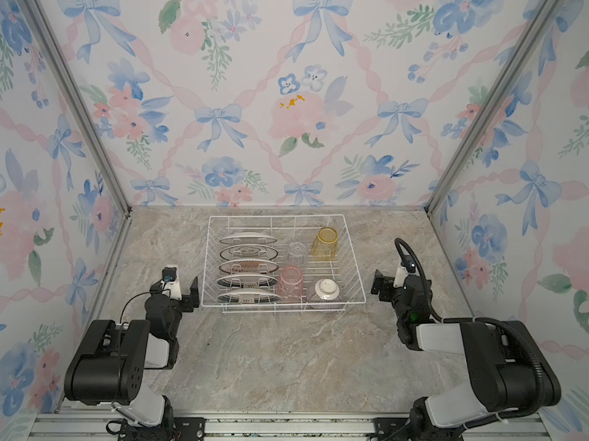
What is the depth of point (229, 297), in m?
0.92
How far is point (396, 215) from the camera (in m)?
1.22
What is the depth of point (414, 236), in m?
1.15
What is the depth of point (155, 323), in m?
0.70
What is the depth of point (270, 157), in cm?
109.8
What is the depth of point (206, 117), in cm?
98.8
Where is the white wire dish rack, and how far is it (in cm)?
(288, 264), 99.1 cm
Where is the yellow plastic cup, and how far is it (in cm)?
(324, 248), 100.5 cm
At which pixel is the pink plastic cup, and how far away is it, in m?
(290, 285), 0.900 m
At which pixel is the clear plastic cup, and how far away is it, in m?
(296, 250), 0.966 m
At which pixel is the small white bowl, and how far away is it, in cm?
(326, 289), 92.2 cm
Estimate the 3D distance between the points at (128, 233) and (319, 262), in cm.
70.0
